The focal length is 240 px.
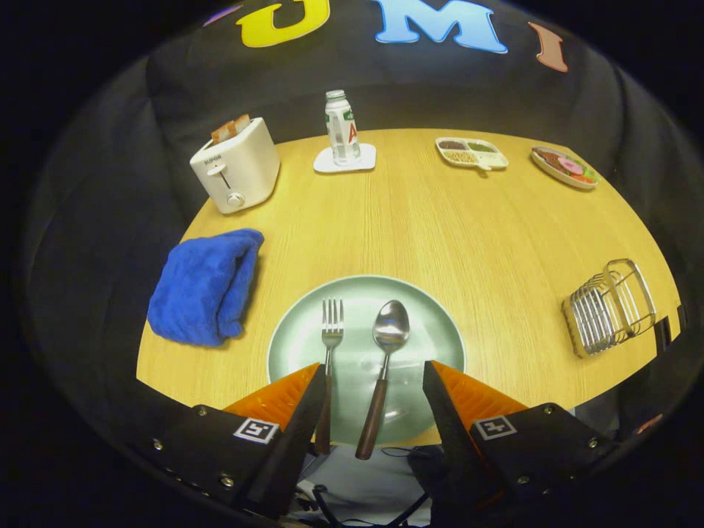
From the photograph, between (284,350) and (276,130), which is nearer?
(284,350)

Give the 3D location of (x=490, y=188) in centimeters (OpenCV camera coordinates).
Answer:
(24.7, -16.1, 36.4)

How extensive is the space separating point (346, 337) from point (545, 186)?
0.509 meters

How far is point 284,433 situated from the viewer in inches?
2.64

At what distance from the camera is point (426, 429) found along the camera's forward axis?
0.151 metres

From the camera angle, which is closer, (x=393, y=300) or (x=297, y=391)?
(x=297, y=391)

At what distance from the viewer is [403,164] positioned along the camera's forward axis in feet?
1.444

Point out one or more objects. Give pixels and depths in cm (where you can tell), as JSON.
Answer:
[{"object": "fork", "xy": [331, 345], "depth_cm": 22.1}, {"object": "spoon", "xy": [386, 359], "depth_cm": 20.4}, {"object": "wire cutlery holder", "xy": [609, 306]}, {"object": "toaster", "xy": [235, 174], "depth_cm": 33.6}, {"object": "bottle", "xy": [341, 128], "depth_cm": 37.2}, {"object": "blue cloth", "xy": [205, 286], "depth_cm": 22.7}]

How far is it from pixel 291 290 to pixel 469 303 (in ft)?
0.672

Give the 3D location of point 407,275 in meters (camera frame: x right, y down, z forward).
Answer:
(0.063, 0.015, 0.271)

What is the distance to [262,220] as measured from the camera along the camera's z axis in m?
0.378

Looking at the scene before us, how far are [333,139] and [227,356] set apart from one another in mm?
434

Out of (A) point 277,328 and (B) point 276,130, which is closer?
(A) point 277,328

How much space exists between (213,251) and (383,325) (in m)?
0.219

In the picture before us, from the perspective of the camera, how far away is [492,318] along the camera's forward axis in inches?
8.52

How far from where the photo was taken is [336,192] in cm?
39.8

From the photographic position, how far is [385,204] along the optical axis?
36.1 centimetres

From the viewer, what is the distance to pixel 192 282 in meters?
0.238
